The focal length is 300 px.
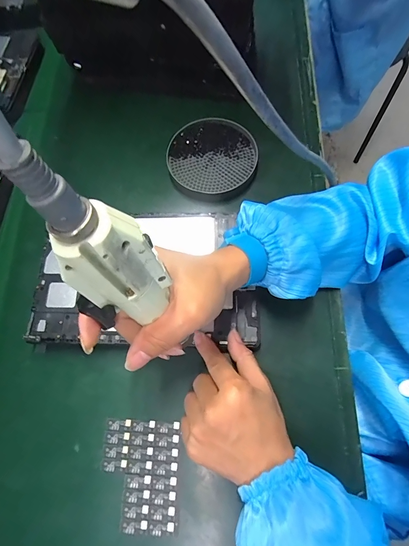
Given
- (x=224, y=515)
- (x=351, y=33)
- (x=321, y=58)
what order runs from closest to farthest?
(x=224, y=515) < (x=351, y=33) < (x=321, y=58)

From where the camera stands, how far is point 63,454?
11.83 inches

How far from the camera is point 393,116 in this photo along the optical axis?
0.989m

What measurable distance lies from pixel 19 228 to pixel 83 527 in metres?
0.330

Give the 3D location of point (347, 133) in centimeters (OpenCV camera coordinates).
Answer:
(48.2, -46.8, 101.3)

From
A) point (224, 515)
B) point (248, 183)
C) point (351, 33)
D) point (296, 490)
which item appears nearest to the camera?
point (296, 490)

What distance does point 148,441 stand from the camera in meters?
0.299

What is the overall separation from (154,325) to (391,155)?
0.281m

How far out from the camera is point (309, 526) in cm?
21.2

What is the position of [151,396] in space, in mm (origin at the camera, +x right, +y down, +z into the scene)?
(-55, 127, 310)

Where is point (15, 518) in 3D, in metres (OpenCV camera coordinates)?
(-0.178, 0.231, 0.284)

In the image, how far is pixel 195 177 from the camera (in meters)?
0.386

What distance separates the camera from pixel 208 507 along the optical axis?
0.279 m

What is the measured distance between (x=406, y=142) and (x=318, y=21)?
686 millimetres

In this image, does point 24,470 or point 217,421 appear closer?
point 217,421

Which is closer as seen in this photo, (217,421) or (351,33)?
(217,421)

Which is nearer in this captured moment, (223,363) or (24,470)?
(223,363)

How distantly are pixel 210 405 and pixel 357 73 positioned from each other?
0.797m

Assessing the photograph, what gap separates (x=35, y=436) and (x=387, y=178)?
44.3cm

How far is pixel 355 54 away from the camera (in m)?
0.640

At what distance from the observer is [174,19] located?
0.352 meters

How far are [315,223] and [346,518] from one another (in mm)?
229

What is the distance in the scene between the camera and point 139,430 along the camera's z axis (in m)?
0.303
